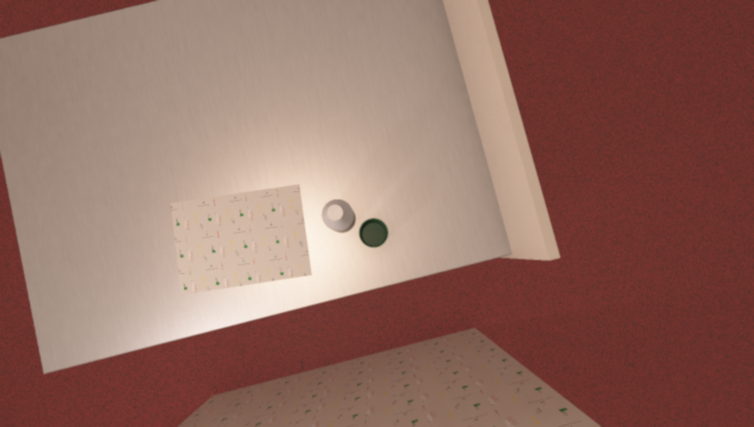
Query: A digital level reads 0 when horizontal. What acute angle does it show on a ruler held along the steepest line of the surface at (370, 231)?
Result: 1°
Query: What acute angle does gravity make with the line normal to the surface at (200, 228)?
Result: 0°
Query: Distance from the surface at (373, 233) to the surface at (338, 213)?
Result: 19.3 centimetres
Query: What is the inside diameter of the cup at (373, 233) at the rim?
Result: 5.8 centimetres
